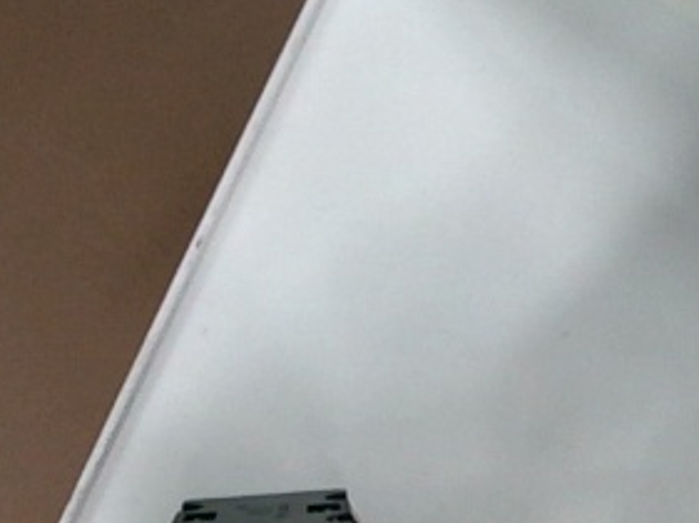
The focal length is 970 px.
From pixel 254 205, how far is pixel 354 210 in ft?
0.063

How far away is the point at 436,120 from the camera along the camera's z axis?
0.188 meters

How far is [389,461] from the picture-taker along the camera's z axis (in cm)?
19.3

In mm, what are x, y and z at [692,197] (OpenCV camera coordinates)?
(69, -13, 195)

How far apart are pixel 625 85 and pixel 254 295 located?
3.23 inches

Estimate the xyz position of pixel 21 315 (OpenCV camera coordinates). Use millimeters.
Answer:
(-136, 22, 395)

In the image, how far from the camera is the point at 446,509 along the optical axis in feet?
0.644

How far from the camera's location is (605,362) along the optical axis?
7.80 inches

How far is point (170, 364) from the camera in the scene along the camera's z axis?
0.179m

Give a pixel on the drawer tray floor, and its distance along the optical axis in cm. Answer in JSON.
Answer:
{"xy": [648, 212], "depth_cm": 19.6}

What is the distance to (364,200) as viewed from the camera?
186mm

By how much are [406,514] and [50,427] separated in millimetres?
245

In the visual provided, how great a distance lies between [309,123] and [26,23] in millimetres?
251

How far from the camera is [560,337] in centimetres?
19.7

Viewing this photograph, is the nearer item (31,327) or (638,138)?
(638,138)

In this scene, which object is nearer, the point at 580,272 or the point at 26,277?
the point at 580,272

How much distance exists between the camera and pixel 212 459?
18.4cm
